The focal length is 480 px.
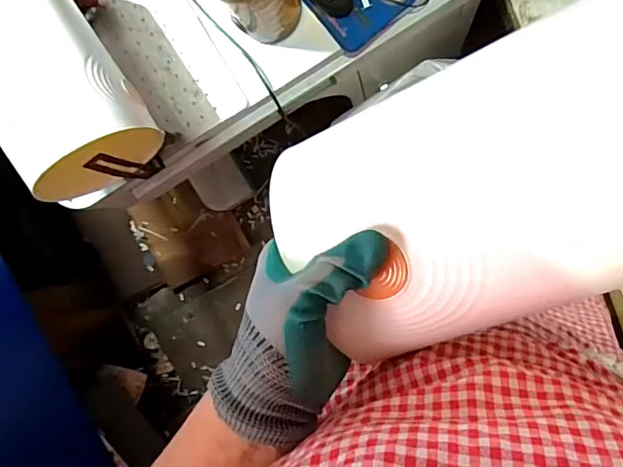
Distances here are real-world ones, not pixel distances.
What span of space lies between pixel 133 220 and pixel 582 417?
4.881 feet

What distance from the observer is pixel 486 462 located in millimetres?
208

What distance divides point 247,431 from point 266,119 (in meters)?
0.614

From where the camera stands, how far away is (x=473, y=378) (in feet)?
0.872

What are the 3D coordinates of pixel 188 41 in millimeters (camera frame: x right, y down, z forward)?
(-186, -296, 767)

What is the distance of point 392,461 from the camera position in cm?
21.2

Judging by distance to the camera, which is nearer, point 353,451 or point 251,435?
point 353,451

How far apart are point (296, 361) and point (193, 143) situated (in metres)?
0.595

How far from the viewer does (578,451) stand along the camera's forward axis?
0.205 meters

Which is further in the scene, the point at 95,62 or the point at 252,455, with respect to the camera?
the point at 95,62

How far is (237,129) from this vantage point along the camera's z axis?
2.620 ft

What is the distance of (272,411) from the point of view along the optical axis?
26.8 centimetres

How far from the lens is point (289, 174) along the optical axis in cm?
30.9

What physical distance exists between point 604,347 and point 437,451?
0.318 m

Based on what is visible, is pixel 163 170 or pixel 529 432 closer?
pixel 529 432

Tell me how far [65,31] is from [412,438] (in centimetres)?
59.5

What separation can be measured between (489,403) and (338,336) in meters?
0.094

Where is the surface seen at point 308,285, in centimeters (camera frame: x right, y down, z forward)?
(-0.1, 2.7, 25.0)

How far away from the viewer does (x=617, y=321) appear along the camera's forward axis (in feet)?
2.503

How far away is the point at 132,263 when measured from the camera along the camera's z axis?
1.561m

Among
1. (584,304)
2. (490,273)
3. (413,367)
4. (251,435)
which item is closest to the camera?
(490,273)

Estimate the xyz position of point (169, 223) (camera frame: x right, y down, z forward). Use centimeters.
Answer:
(-43.5, -3.0, 156.5)

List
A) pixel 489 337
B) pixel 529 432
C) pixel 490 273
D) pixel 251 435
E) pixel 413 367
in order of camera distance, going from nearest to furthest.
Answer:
pixel 529 432 < pixel 490 273 < pixel 251 435 < pixel 413 367 < pixel 489 337
